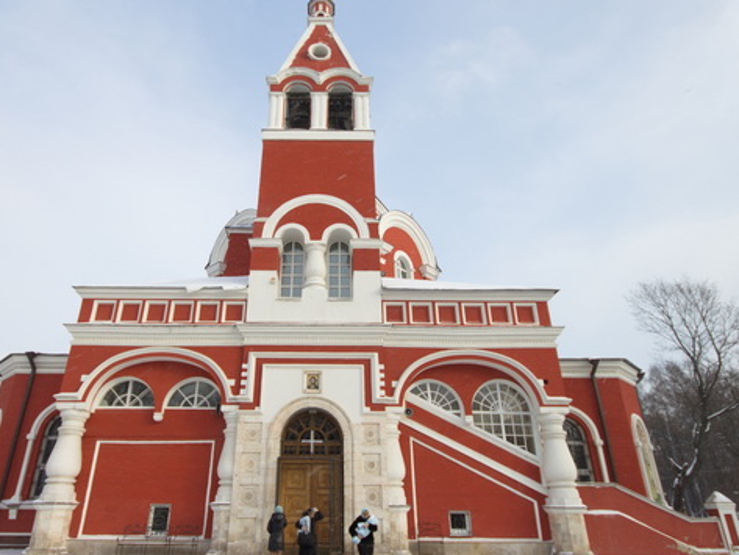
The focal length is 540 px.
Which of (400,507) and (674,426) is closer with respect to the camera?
(400,507)

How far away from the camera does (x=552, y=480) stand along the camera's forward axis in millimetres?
13742

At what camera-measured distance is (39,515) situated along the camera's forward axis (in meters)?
12.1

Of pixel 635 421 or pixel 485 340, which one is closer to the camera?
pixel 485 340

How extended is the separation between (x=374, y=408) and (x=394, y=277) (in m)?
9.50

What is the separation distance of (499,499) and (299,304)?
23.2 feet

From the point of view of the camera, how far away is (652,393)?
47936 millimetres

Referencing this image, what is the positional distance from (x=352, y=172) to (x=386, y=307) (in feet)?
14.5

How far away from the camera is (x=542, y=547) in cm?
1350

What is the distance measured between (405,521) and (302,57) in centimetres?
1503

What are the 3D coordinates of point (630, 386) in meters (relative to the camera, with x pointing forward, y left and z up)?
(19.95, -9.08, -3.82)

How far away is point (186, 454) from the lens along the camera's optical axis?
13.6m

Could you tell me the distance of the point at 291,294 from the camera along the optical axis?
15340mm

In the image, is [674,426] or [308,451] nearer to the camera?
[308,451]

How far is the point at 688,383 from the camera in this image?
33095 mm

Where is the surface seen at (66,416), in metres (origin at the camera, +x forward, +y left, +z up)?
(13.26, 7.80, -3.57)

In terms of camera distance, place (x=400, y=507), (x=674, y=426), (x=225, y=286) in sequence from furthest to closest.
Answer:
(x=674, y=426) > (x=225, y=286) > (x=400, y=507)

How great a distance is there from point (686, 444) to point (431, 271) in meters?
30.6

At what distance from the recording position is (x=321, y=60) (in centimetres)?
1854

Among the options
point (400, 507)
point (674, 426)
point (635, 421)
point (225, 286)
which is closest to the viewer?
point (400, 507)

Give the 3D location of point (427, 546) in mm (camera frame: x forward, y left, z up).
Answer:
(13322, -1339, -6456)

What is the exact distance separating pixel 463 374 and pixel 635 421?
293 inches

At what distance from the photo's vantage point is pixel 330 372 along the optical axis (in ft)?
45.8
